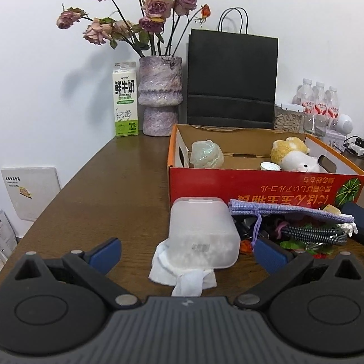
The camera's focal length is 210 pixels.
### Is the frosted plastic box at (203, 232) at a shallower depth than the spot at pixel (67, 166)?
Yes

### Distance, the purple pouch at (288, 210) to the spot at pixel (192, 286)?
11.5 cm

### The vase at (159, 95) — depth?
54.6 cm

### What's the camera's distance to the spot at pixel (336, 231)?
17.7 cm

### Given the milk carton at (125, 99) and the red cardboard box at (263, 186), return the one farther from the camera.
The milk carton

